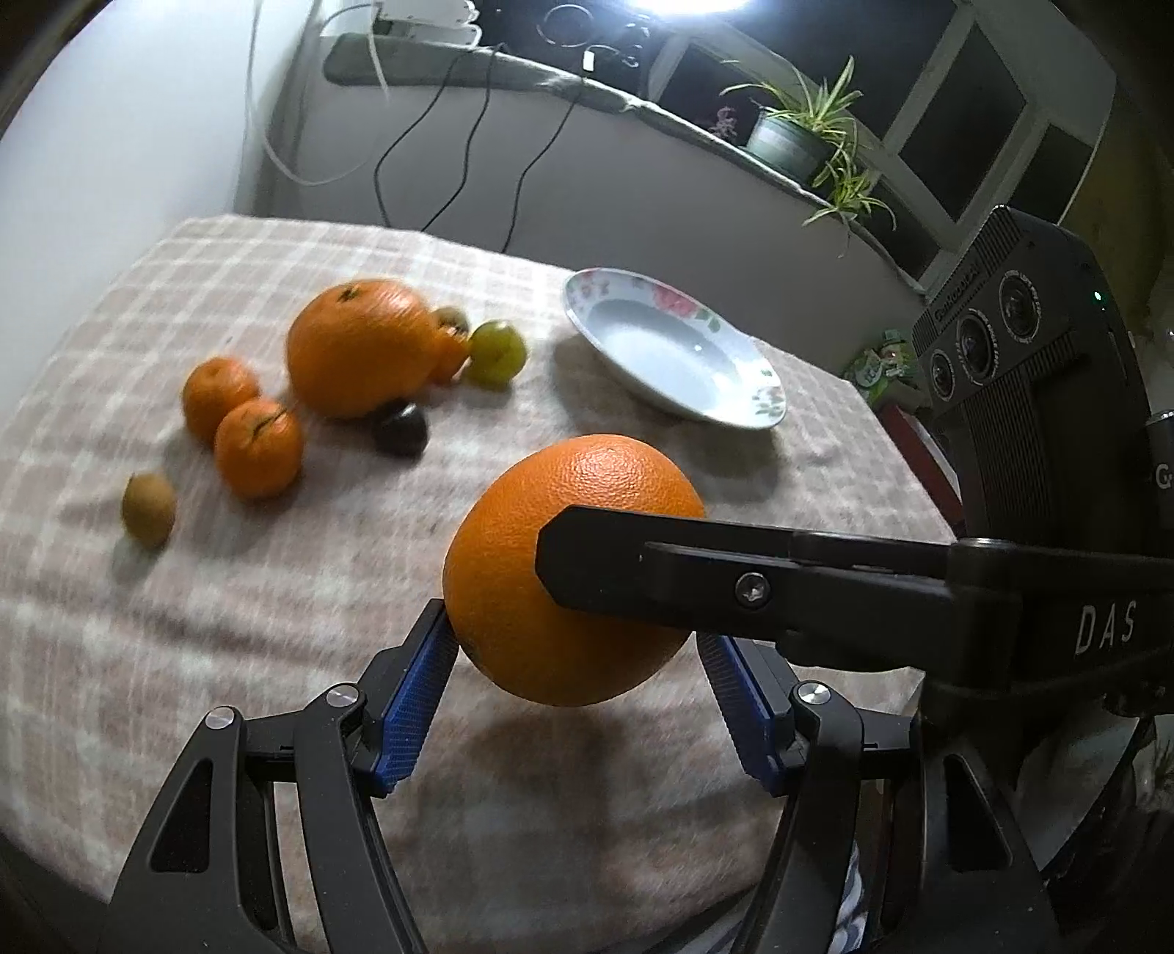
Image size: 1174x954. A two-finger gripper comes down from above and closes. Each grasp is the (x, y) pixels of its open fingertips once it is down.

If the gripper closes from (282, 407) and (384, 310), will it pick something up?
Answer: Yes

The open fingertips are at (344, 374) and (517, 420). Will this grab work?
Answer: No

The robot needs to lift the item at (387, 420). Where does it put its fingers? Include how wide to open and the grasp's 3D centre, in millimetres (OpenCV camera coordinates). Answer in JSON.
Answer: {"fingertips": [[282, 341], [440, 380]], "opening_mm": 82, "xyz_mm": [-101, -59, 183]}

